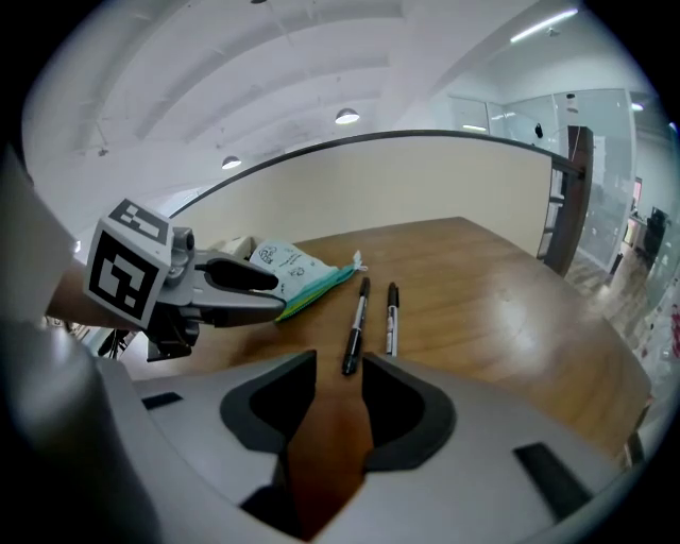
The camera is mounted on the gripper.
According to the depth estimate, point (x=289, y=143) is 396.1 cm from the camera.
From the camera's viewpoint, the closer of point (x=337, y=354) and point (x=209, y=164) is point (x=337, y=354).
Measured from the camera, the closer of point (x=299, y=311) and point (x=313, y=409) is point (x=313, y=409).
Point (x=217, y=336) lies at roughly 21.3 cm from the camera.
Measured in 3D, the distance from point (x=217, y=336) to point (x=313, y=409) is 20.6 cm.
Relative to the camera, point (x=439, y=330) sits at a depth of 15.2 cm.
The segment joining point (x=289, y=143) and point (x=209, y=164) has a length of 234.9 cm.
